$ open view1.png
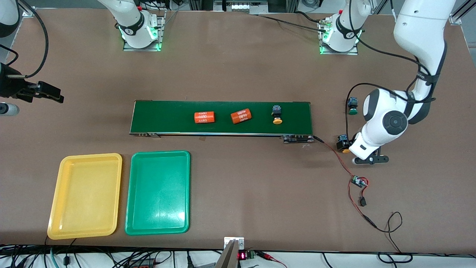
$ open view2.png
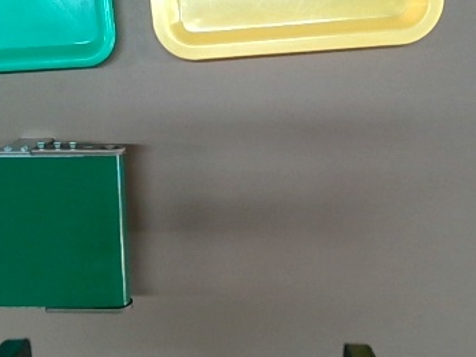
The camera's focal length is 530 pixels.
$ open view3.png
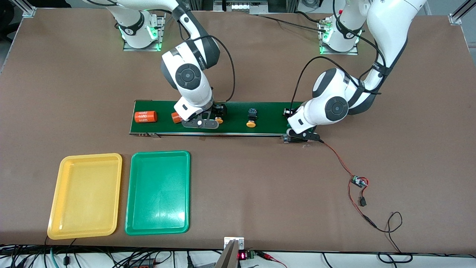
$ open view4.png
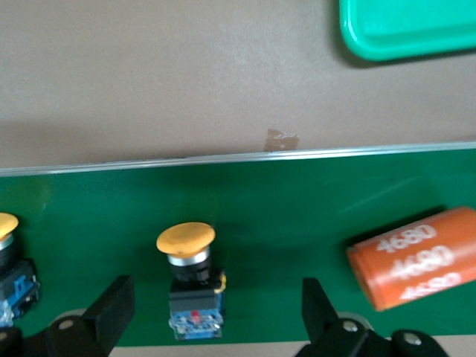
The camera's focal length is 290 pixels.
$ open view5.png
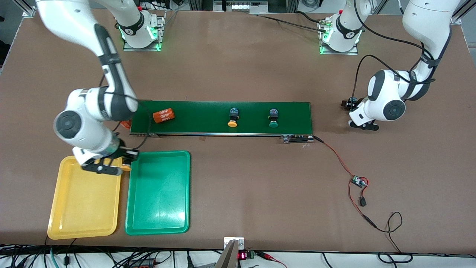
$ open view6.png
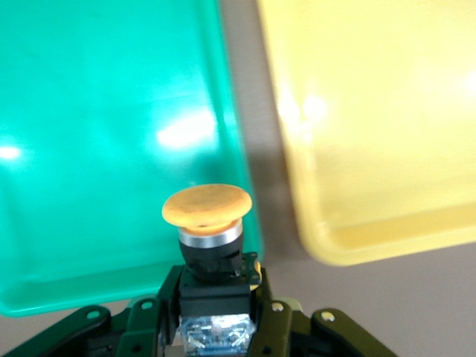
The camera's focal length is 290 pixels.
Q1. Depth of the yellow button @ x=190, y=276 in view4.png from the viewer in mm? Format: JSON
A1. {"result_mm": 193}

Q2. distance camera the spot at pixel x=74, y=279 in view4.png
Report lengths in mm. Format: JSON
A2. {"result_mm": 215}

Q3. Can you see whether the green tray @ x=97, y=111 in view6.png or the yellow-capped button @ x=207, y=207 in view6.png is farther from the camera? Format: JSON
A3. {"result": "green tray"}

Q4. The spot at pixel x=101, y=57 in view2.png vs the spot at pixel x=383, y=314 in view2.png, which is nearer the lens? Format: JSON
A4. {"result": "spot at pixel x=101, y=57 in view2.png"}

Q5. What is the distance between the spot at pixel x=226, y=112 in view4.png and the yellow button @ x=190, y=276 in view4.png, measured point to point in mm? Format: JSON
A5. {"result_mm": 143}

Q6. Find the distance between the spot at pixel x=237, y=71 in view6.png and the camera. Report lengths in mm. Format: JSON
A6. {"result_mm": 253}

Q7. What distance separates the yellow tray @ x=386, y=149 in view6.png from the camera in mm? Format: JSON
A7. {"result_mm": 262}

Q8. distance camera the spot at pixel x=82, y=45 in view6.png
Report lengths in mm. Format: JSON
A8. {"result_mm": 251}

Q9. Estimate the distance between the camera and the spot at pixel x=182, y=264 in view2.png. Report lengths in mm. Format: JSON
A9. {"result_mm": 568}

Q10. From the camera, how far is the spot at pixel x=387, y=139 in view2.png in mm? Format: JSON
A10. {"result_mm": 535}

